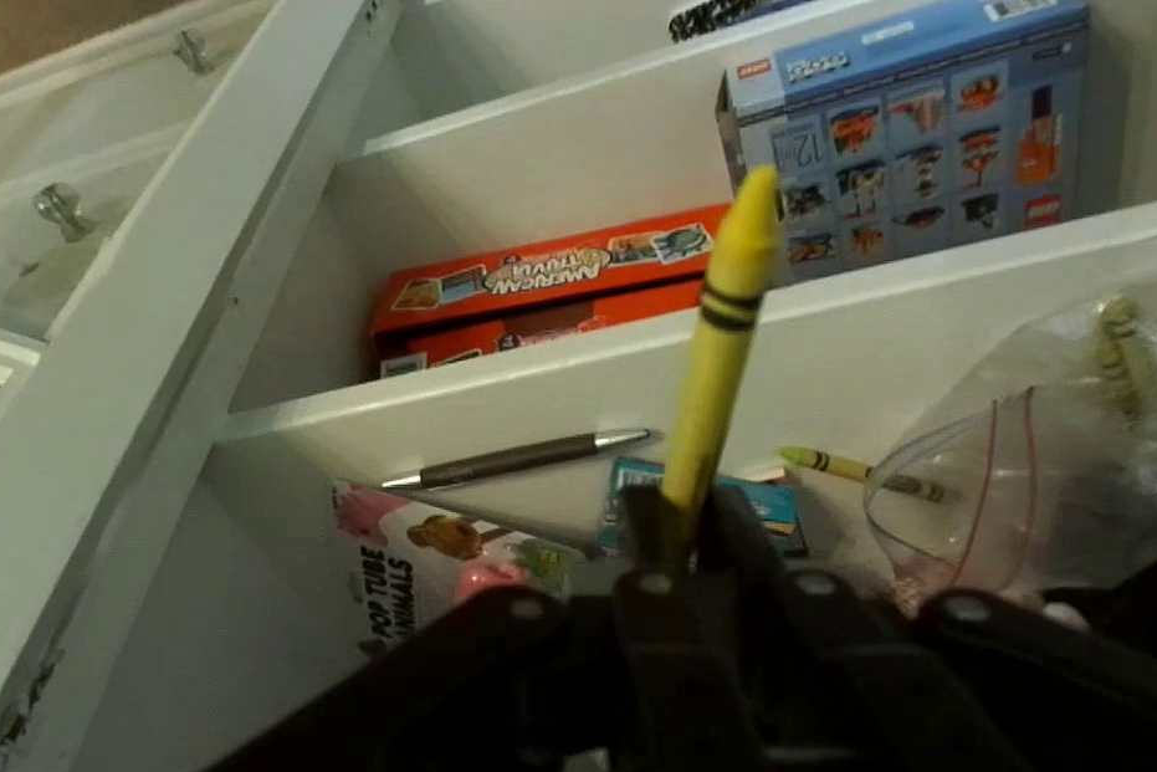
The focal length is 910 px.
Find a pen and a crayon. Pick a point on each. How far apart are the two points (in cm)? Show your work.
Pen: pixel (520, 461), depth ~ 43.7 cm
Crayon: pixel (715, 353), depth ~ 13.9 cm
Offset in the image plane ~ 3.4 cm
Depth offset = 43.7 - 13.9 = 29.8 cm
Distance = sqrt(offset in the image plane**2 + depth offset**2) = sqrt(3.4**2 + 29.8**2) = 30.0 cm
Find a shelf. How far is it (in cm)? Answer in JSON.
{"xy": [356, 448], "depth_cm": 44.9}
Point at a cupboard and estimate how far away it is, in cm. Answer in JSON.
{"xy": [85, 436], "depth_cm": 36.7}
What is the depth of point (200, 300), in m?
0.441
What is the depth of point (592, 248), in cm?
66.2
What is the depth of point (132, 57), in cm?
90.2
